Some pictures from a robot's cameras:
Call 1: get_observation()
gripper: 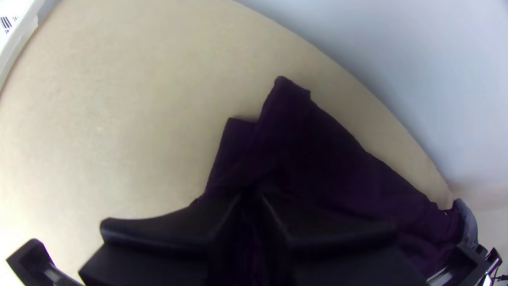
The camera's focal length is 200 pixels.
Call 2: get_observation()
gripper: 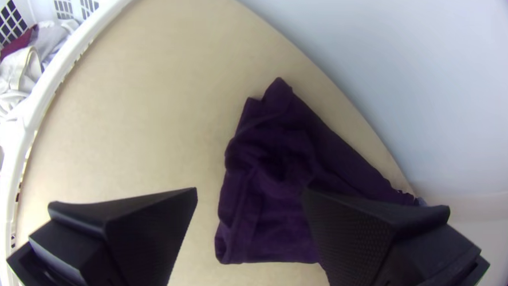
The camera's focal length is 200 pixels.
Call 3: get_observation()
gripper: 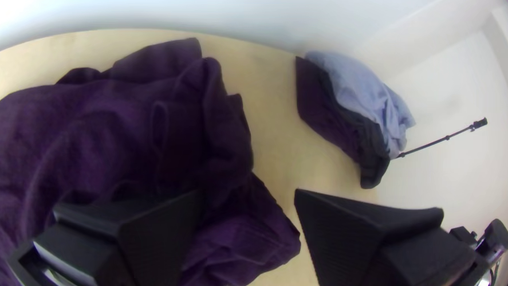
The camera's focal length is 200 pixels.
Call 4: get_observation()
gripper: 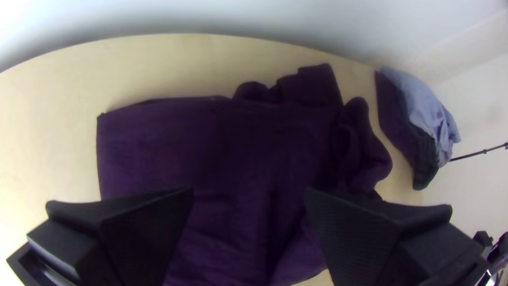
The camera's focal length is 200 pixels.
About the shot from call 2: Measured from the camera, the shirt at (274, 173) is 22.1 cm away.
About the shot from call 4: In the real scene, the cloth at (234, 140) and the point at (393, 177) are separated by 39.4 cm, point to point.
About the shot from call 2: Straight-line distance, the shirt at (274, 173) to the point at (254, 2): 34.9 cm.
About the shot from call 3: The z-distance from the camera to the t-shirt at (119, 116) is 11.0 cm.
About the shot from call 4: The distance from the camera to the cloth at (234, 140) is 15.0 cm.
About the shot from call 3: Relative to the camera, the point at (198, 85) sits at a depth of 12.3 cm.
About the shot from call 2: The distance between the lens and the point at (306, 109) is 26.8 cm.
